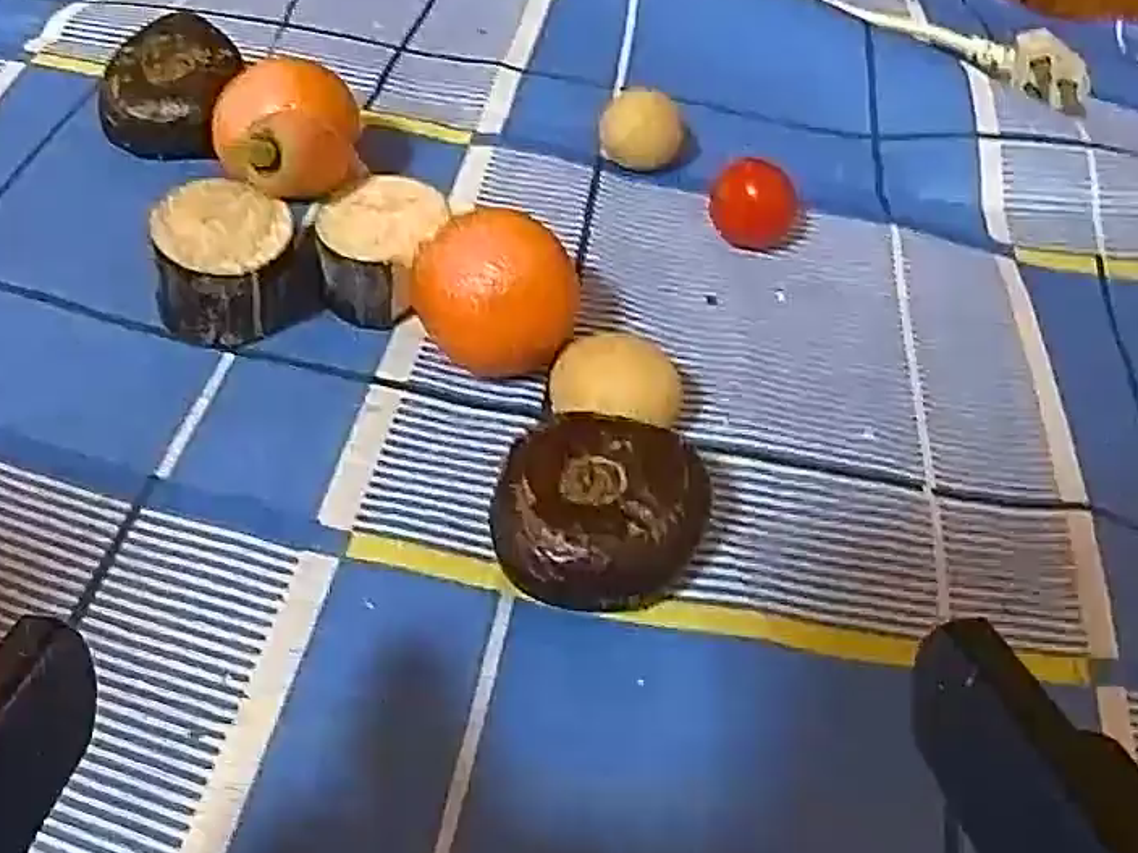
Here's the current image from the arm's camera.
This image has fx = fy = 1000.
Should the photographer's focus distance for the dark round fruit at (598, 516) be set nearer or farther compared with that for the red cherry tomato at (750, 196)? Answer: nearer
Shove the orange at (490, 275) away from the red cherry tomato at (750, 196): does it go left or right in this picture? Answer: left
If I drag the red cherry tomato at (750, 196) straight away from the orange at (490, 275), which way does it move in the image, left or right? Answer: right
